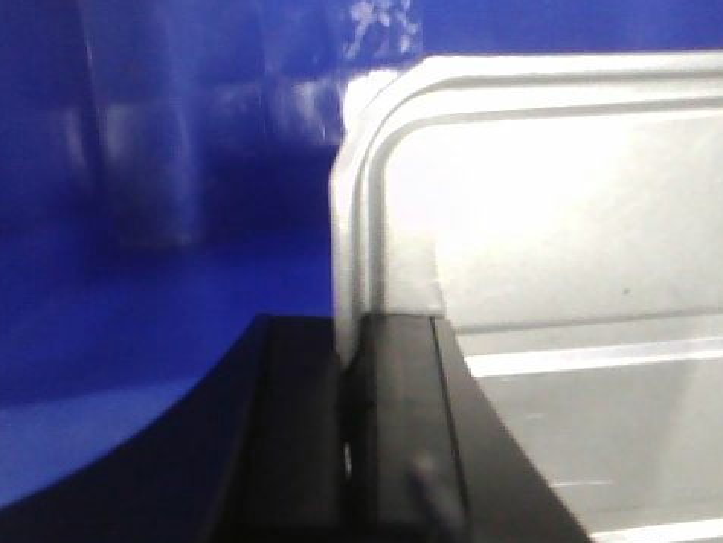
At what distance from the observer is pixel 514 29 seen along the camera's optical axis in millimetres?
315

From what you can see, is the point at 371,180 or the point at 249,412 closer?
the point at 249,412

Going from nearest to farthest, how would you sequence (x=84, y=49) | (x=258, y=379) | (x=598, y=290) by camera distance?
(x=258, y=379) < (x=598, y=290) < (x=84, y=49)

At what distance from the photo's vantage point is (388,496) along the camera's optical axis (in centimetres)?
7.7

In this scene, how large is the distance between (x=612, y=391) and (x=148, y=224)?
221 mm

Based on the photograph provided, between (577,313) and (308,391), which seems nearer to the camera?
(308,391)

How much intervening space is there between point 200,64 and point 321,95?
2.00 inches

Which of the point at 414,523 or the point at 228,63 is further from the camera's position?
the point at 228,63

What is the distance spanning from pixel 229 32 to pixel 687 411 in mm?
229

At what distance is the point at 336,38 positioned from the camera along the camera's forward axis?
298 mm

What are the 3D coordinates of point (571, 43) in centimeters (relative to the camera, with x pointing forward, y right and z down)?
(32.0, 9.0, -9.8)

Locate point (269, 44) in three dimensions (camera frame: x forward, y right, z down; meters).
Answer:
(0.301, -0.038, -0.093)

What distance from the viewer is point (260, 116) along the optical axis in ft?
0.992

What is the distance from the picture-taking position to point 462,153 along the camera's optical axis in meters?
0.122

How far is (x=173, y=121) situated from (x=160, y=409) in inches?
7.14

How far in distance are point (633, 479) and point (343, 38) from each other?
208 millimetres

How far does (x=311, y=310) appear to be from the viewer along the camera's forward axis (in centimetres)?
16.8

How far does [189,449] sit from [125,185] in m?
0.251

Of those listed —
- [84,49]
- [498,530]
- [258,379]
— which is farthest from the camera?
[84,49]

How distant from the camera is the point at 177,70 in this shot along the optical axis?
0.300 metres

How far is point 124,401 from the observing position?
14.7 centimetres

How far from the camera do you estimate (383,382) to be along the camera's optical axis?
0.097 metres

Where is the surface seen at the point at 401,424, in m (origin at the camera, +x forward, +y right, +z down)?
(0.089, 0.005, 0.017)
